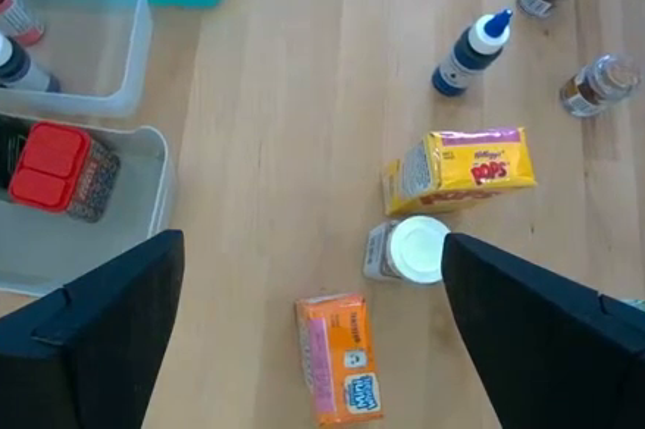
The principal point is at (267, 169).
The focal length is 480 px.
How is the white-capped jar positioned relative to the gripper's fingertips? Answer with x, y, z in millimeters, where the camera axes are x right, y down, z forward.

(82, 30, 209)

